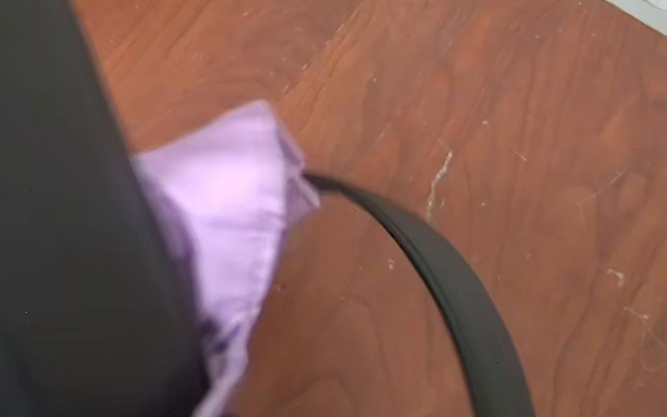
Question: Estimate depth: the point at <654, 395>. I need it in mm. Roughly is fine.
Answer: 367

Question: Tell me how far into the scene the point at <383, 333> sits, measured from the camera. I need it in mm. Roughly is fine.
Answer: 333

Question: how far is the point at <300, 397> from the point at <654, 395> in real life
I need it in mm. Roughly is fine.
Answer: 176

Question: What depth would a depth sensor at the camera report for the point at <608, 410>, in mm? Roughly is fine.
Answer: 357

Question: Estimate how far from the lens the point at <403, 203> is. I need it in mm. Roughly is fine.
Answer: 361

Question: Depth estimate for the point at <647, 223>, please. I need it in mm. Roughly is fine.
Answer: 400

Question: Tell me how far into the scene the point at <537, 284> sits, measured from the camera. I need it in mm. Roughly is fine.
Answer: 369

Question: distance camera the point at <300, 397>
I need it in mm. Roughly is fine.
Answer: 309

